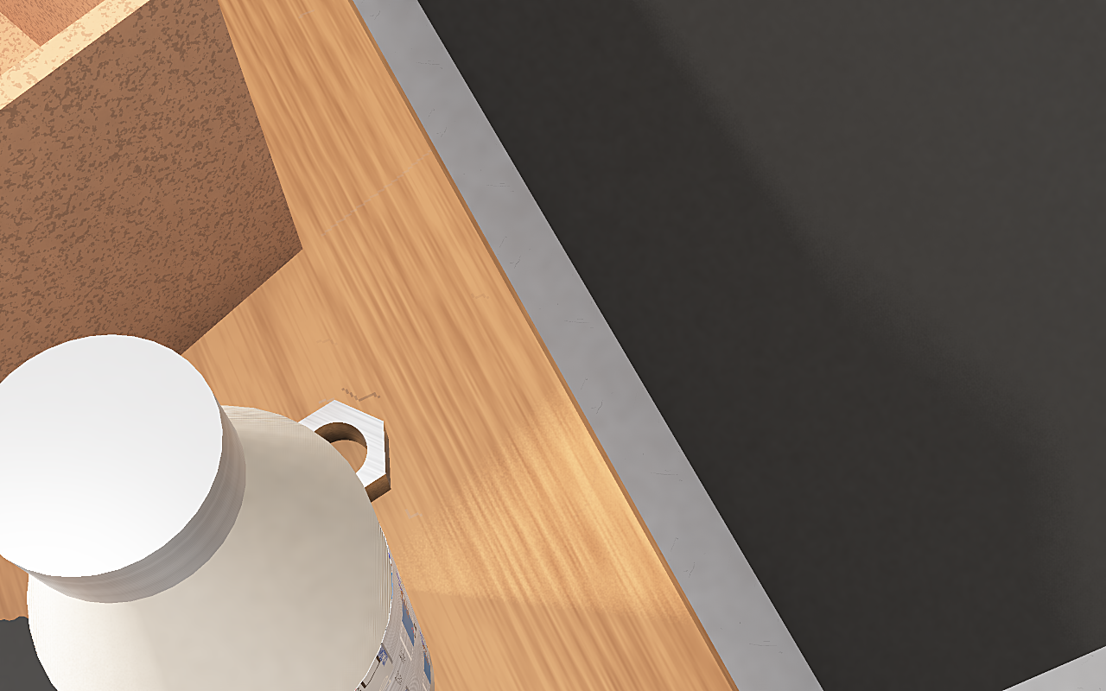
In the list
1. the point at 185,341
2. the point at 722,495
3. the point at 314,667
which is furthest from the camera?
the point at 722,495

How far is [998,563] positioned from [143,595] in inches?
20.48

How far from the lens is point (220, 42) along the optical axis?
0.27 metres

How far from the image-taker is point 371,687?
20.6 cm

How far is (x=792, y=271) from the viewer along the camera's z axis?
65.8 centimetres

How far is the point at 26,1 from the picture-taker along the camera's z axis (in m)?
0.35

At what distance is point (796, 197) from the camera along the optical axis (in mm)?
616

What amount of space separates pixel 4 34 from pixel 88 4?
0.316 feet

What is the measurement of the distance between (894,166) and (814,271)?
0.12 meters

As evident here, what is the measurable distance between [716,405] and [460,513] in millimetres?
575

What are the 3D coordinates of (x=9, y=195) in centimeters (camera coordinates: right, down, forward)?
(-11.2, -3.1, 24.4)

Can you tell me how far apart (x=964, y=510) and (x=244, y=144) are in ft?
1.41

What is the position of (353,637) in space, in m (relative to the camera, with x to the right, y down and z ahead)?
(-0.031, 0.045, 0.181)

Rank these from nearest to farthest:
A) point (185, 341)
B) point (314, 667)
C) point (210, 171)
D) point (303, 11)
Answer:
point (314, 667) < point (210, 171) < point (185, 341) < point (303, 11)

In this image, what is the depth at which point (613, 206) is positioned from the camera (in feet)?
2.96

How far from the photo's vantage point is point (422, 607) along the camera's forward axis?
30.8cm

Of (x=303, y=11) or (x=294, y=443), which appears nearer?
(x=294, y=443)

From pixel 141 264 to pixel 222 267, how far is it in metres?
0.03

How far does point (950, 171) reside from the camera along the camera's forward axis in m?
0.48

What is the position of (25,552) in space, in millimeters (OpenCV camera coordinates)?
(-59, 23, 133)

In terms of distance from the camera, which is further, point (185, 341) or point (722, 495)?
point (722, 495)

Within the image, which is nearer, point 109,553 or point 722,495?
point 109,553

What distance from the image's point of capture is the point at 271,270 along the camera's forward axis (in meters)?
0.35
